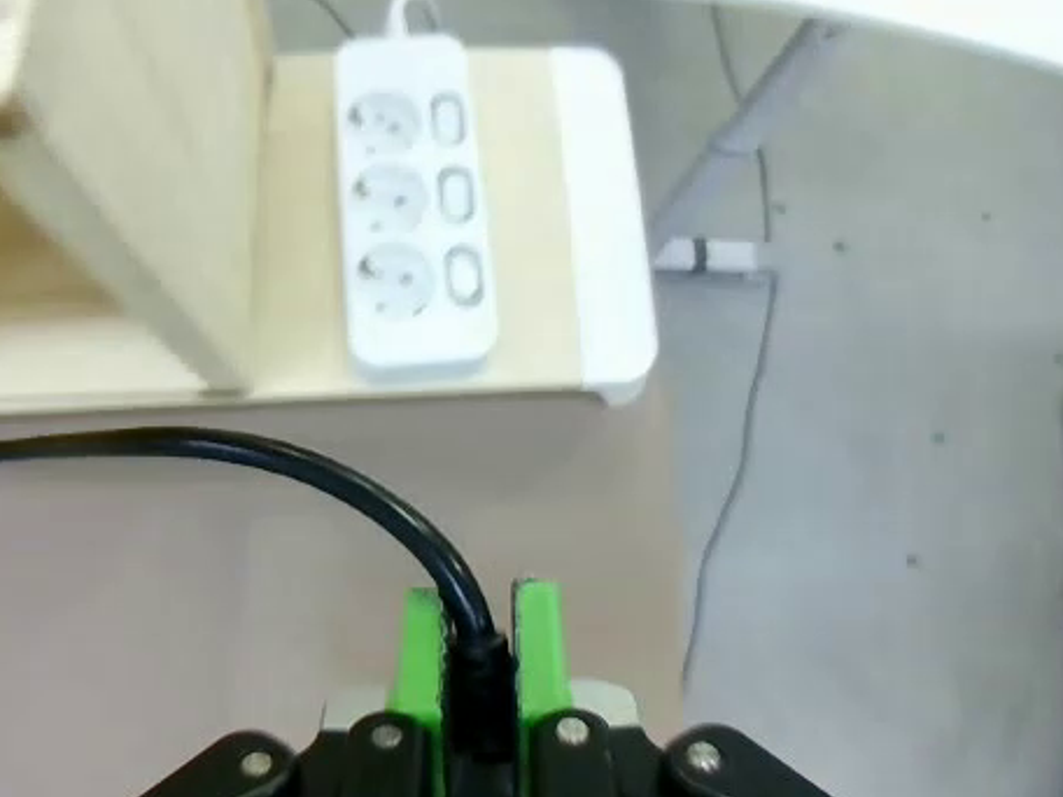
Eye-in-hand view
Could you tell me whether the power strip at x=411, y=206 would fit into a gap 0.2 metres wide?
yes
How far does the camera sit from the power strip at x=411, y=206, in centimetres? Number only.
39.6
